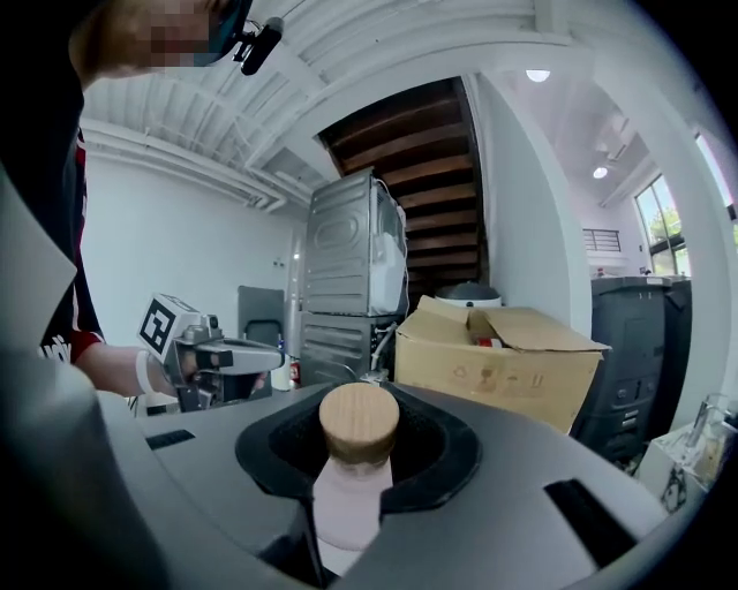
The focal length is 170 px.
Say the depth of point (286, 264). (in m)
2.55 m
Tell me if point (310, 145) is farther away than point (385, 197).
Yes
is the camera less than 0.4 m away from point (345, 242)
No
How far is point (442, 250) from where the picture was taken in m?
2.11 m
